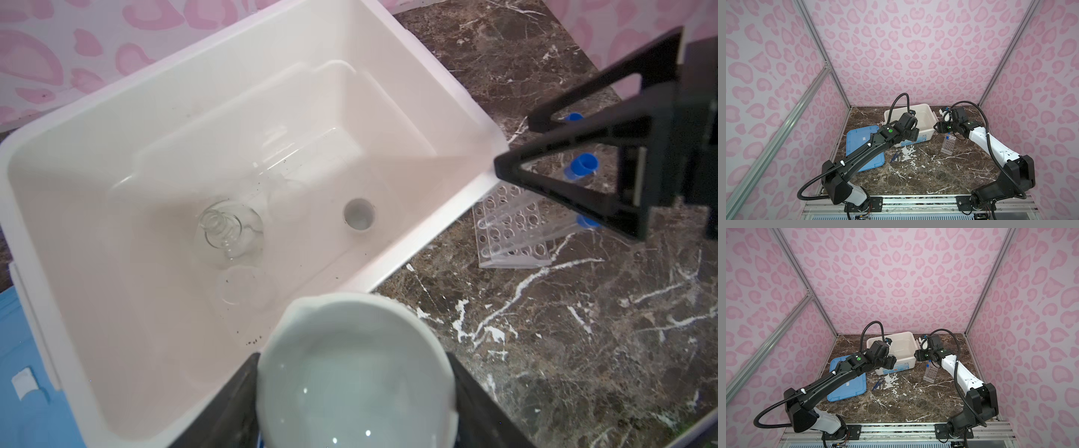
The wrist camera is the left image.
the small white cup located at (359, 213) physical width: 46 millimeters
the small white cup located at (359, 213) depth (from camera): 357 millimeters
